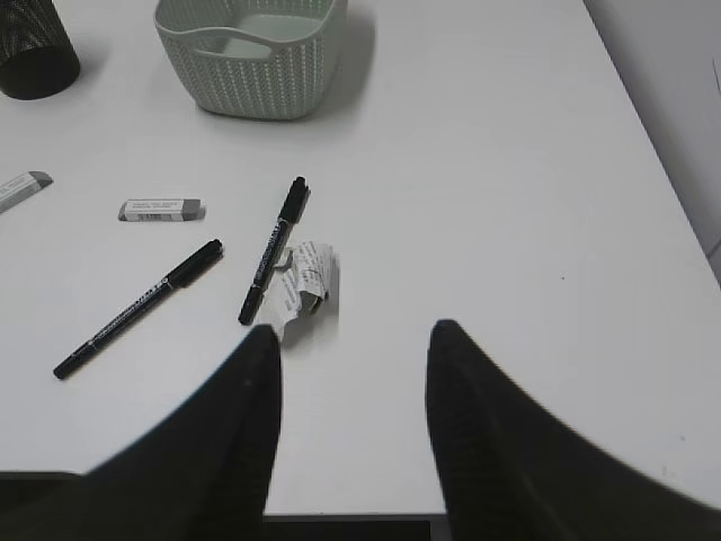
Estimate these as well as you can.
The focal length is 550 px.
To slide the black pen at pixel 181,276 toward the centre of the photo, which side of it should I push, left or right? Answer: Left
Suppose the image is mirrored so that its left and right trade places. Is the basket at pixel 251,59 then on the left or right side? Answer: Right
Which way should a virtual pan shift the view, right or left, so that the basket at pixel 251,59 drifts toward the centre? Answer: Left
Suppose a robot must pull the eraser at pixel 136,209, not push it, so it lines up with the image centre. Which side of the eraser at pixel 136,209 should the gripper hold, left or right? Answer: Right
